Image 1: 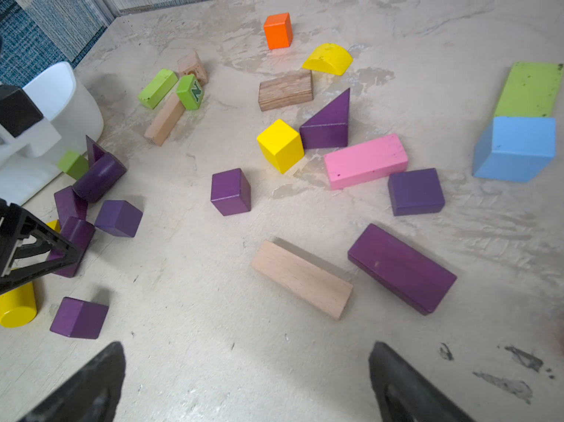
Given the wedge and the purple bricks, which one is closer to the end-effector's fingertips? purple bricks
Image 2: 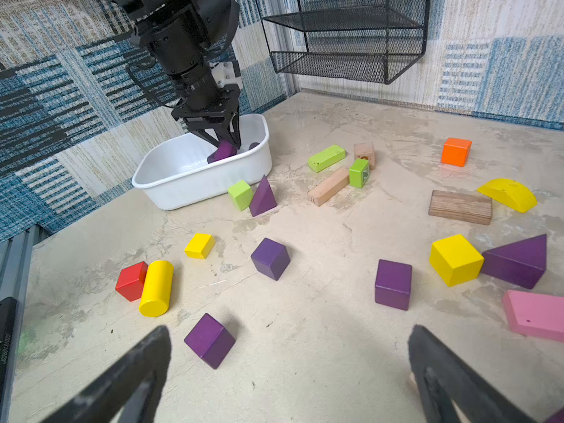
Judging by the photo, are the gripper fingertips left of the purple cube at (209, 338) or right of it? right
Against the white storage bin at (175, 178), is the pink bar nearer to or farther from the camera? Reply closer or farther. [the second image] closer
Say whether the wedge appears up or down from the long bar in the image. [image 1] up
